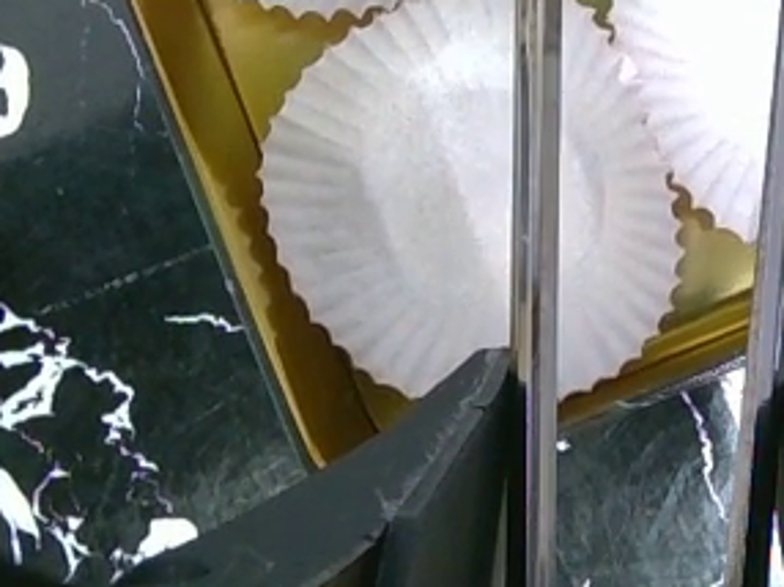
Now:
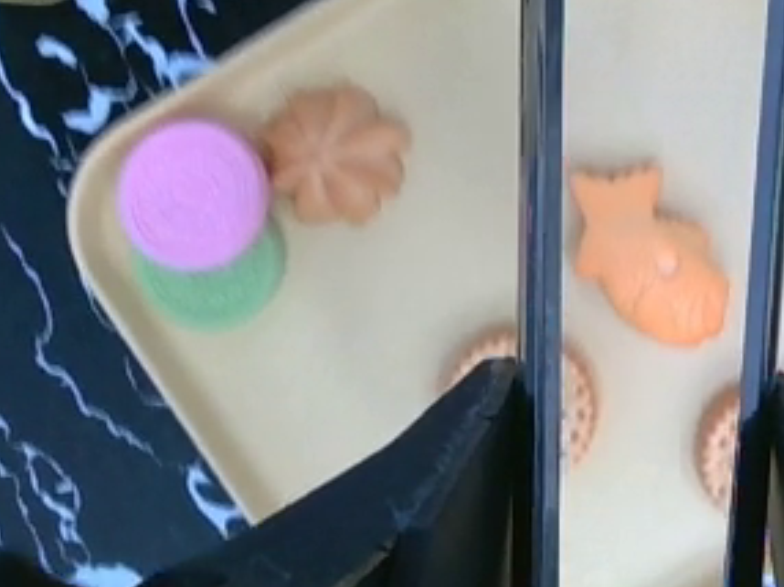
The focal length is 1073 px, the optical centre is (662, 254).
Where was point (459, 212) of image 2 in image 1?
out of view
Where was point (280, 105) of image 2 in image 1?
out of view
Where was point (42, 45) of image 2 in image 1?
out of view
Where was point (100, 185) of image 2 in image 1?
out of view
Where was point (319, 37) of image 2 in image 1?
out of view
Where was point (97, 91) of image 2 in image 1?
out of view
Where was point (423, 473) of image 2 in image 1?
on the gripper
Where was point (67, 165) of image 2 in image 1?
out of view
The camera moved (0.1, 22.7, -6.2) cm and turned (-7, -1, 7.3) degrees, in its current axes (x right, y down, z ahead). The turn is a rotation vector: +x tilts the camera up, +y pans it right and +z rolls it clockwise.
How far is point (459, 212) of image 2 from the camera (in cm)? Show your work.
Match in image 1: out of view, so can't triangulate
Depth ≈ 32.9 cm
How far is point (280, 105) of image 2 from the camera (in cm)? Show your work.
Match in image 1: out of view, so can't triangulate
Depth ≈ 32.1 cm
